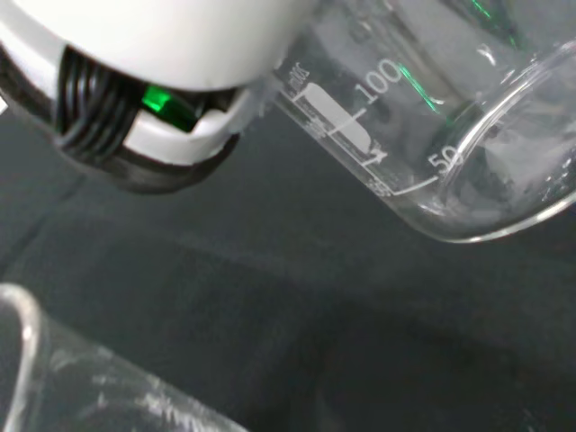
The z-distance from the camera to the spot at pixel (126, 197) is 33.0 cm.
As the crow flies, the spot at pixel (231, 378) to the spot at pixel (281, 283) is 4.2 cm.
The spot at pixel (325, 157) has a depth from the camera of 25.6 cm.
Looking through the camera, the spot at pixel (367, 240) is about 21.3 cm away.
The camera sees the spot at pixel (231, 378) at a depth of 20.8 cm.
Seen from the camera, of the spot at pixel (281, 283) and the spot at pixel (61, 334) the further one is the spot at pixel (61, 334).
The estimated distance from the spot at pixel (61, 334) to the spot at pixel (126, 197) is 8.8 cm.
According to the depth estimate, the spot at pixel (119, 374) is 24.1 cm from the camera.
